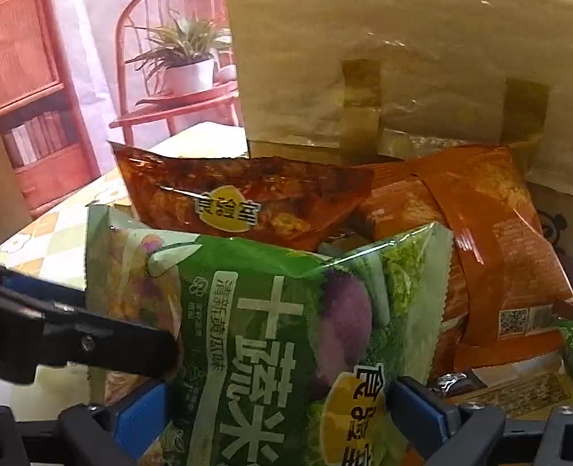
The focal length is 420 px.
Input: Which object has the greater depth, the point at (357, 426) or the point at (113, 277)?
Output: Probably the point at (113, 277).
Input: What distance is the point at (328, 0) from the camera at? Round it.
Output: Looks like 25 cm.
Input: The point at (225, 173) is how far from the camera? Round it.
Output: Estimated at 21 cm.
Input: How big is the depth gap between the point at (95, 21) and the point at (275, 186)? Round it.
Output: I'd say 67 cm.
